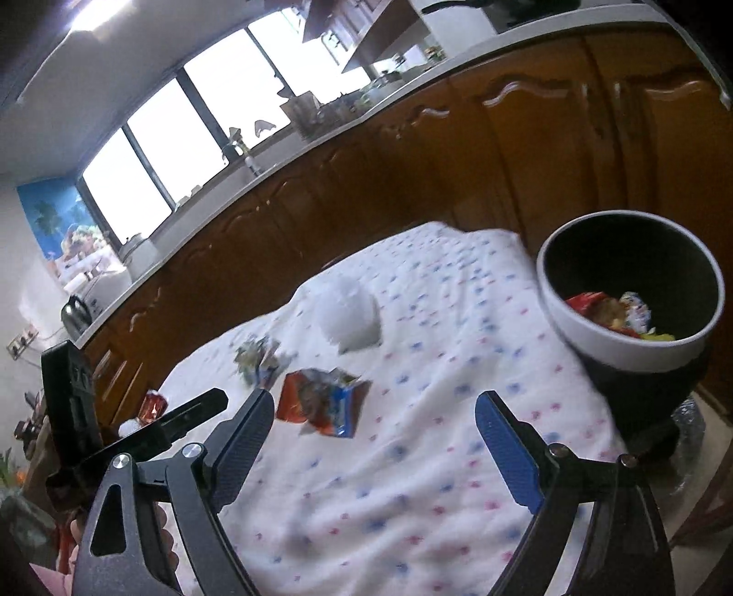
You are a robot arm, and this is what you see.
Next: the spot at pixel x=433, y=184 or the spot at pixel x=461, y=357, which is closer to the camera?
The spot at pixel x=461, y=357, I think.
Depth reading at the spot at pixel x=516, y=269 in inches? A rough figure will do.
Approximately 11 inches.
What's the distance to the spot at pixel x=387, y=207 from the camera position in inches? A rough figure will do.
About 62 inches.
